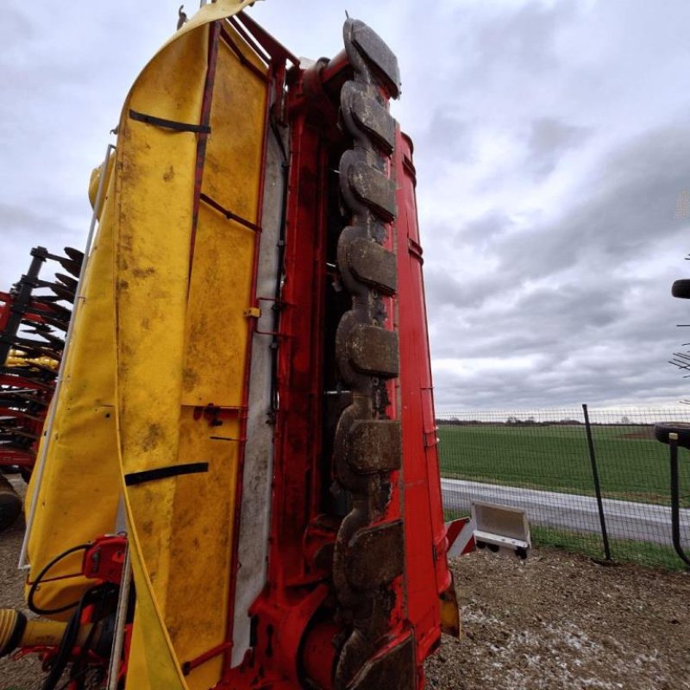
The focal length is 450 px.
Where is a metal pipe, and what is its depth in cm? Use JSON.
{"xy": [62, 365], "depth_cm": 211.9}
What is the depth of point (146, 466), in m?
1.35
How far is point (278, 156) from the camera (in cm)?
221.0
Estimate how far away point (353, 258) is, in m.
1.48
